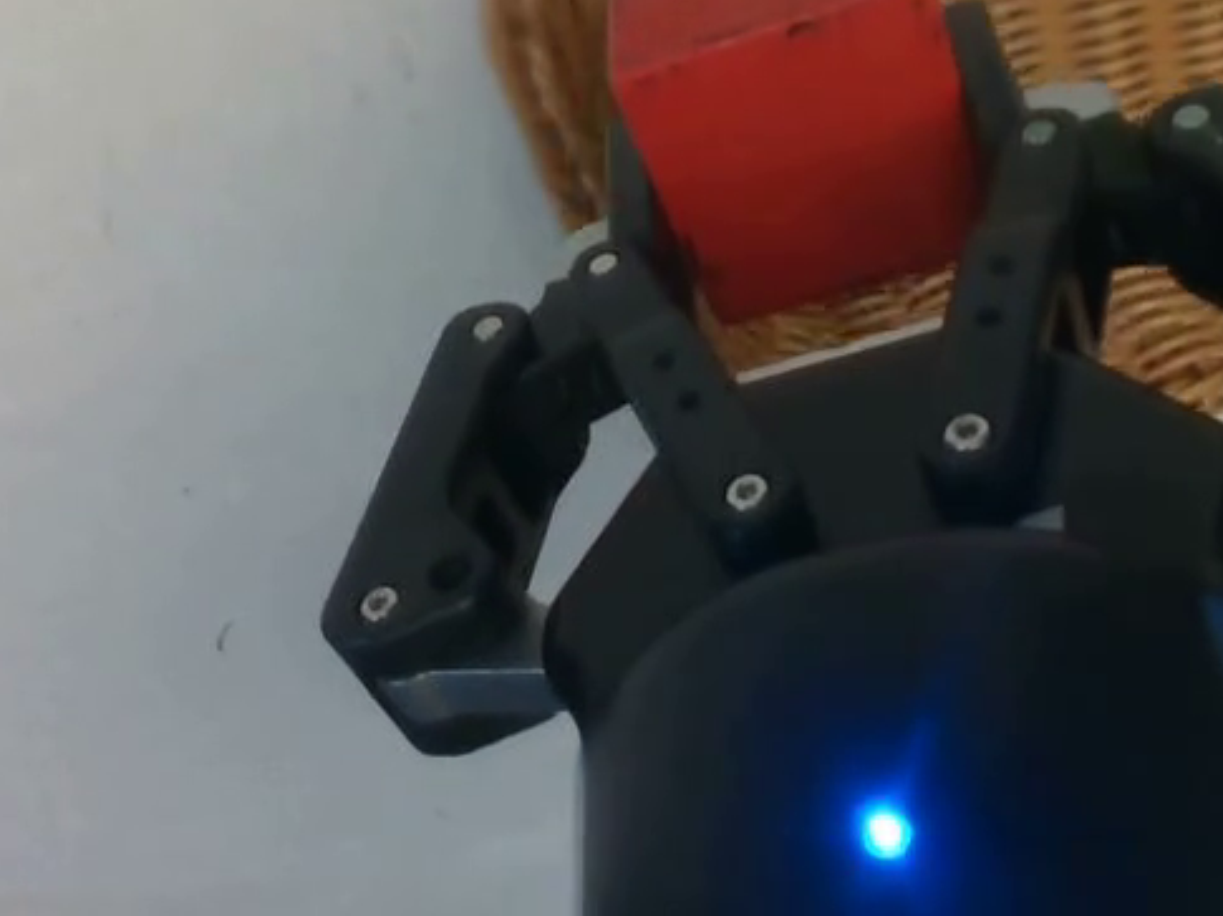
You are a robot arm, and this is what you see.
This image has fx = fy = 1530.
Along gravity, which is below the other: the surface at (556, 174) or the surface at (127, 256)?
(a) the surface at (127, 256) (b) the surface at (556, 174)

a

